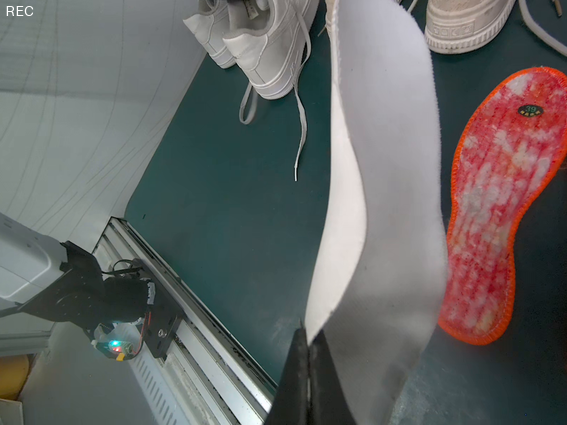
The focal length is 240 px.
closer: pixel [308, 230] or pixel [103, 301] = Pixel [308, 230].
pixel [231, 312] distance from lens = 13.0 inches.
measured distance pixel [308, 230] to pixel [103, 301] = 11.6 inches.
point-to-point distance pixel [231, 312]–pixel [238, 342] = 1.4 inches.
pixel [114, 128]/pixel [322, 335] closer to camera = Pixel [322, 335].
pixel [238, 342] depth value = 12.3 inches.
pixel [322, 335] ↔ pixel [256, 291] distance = 9.7 inches.
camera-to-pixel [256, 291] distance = 12.5 inches.
